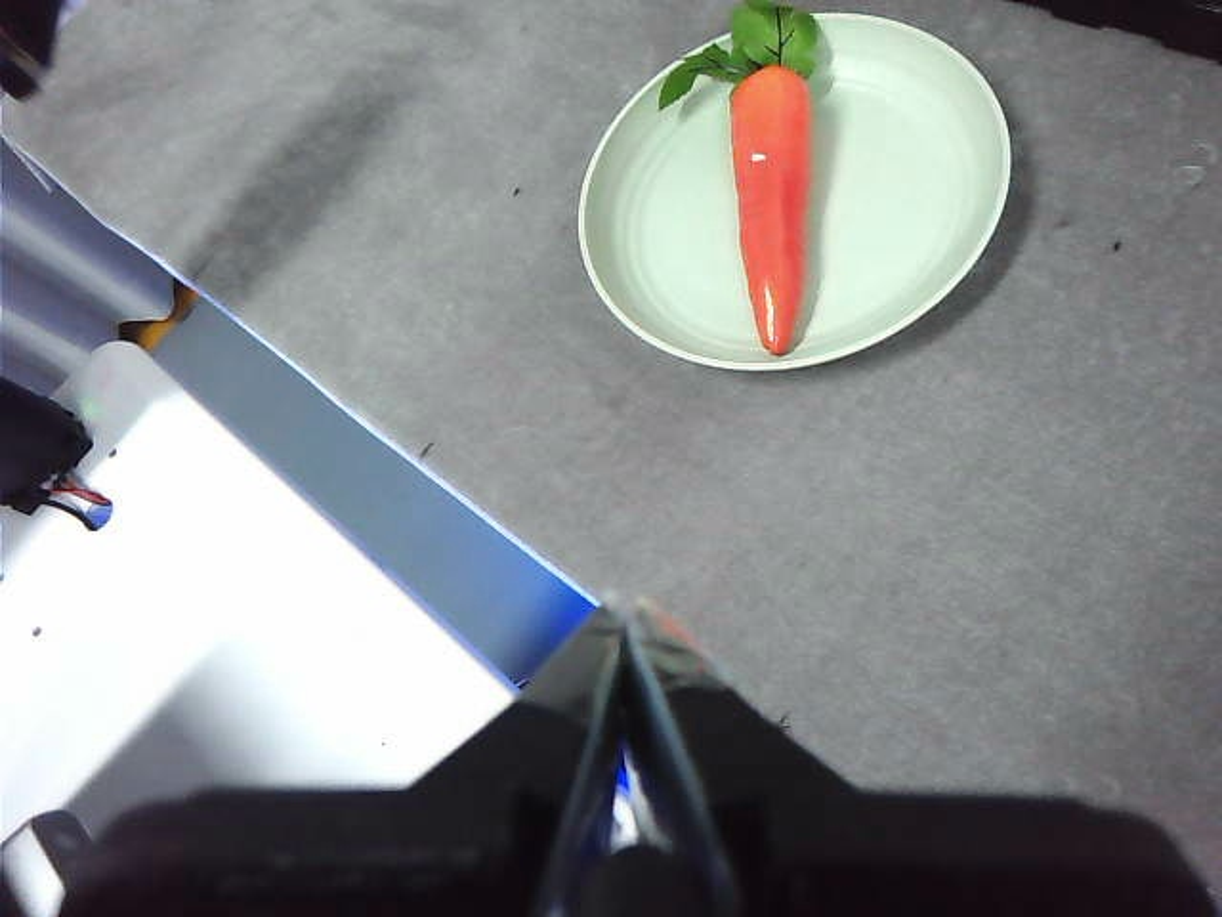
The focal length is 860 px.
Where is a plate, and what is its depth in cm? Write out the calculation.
Location: (909, 176)
Opposite edges: (586, 269), (1006, 126)
Size in pixels = √((1006 − 586)² + (269 − 126)²) = 444 px
True size ≈ 19.5 cm
Depth = focal length × true size / size in pixels = 860 × 19.5 / 444 = 37.8 cm
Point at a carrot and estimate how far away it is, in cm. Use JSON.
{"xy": [770, 62], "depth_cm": 42.0}
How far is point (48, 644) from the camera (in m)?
0.466
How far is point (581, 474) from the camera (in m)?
0.403
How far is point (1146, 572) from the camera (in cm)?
31.7
